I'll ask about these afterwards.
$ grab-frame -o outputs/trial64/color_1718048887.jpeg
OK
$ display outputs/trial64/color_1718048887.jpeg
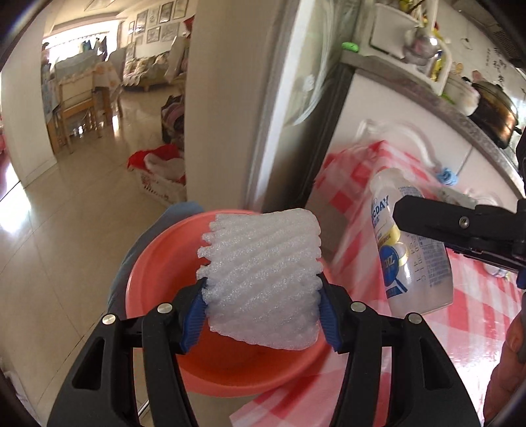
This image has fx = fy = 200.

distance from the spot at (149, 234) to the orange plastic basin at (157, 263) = 5.7cm
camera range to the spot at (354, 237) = 31.3cm
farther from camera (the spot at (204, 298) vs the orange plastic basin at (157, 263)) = the orange plastic basin at (157, 263)
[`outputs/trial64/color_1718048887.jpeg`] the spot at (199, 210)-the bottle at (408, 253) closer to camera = the bottle at (408, 253)
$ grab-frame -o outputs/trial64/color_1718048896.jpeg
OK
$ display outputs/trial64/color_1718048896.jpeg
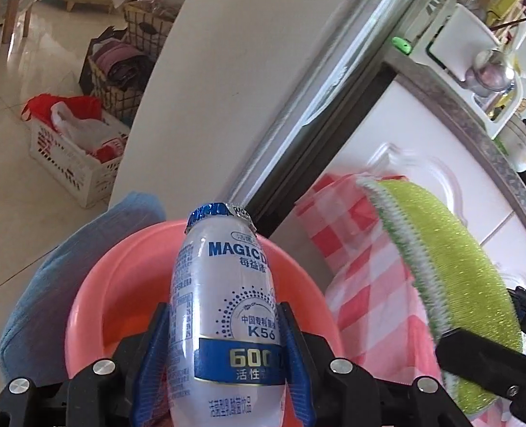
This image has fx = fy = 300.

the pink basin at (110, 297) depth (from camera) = 16.2cm
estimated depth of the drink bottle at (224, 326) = 8.7cm
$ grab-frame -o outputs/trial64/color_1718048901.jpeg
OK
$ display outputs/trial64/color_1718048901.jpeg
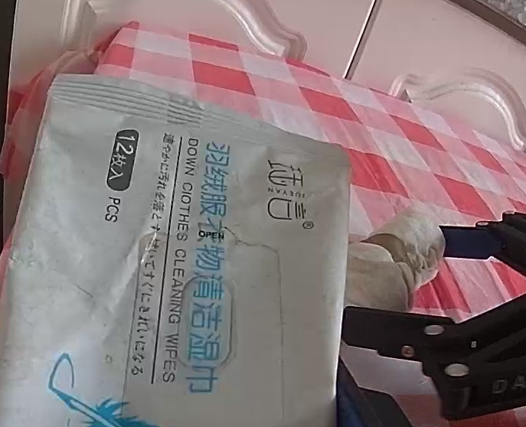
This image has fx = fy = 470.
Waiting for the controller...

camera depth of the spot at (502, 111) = 61.6cm
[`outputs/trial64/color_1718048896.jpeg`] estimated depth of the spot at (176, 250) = 25.1cm
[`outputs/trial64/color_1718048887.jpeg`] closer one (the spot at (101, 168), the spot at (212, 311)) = the spot at (212, 311)
